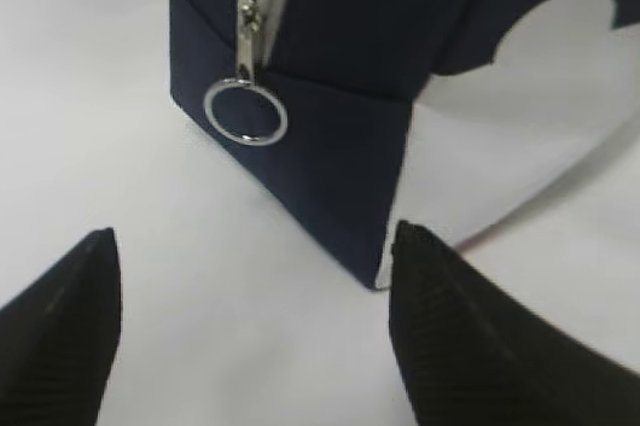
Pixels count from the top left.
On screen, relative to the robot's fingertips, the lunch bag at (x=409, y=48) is higher.
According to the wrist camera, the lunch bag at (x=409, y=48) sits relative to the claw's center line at 2.8 cm up.
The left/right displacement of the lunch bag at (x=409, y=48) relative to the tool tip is 4.5 cm to the right.
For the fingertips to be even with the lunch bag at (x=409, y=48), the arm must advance 6.4 cm.
